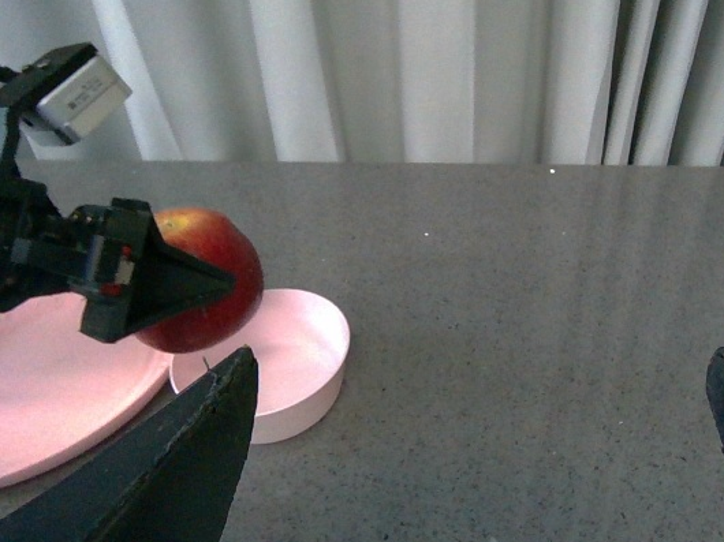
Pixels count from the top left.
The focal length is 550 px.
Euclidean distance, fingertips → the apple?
0.242 meters
